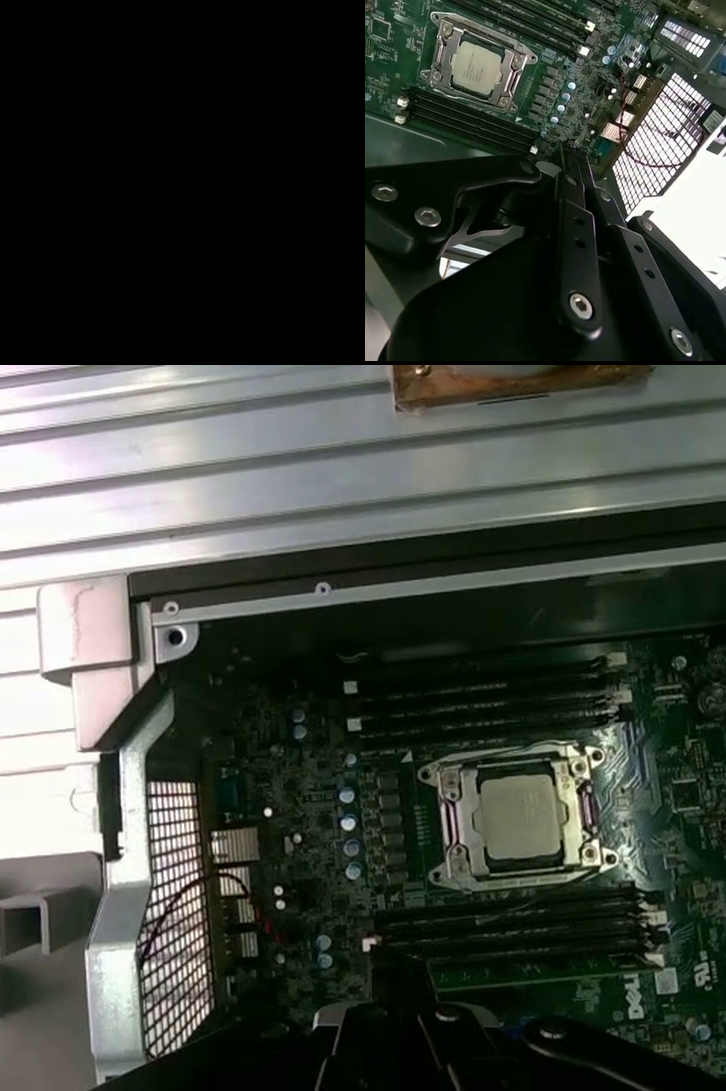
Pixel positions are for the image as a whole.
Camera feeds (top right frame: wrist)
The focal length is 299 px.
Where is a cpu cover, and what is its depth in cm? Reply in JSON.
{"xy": [439, 52], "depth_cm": 27.9}
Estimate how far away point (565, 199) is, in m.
0.105
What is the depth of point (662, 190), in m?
0.205
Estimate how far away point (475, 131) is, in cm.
33.4
